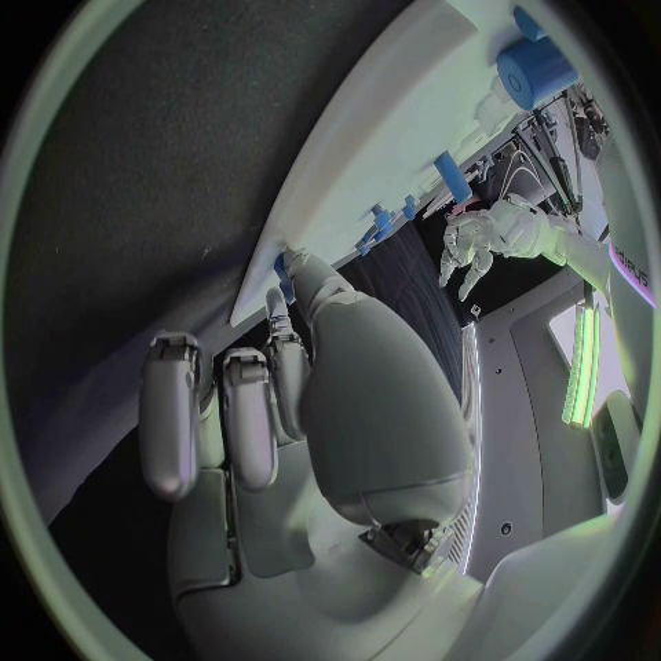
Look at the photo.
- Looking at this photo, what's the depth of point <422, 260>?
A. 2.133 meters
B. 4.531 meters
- A
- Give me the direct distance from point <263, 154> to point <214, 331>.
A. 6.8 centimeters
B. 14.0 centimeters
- B
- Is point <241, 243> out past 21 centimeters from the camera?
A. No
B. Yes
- A
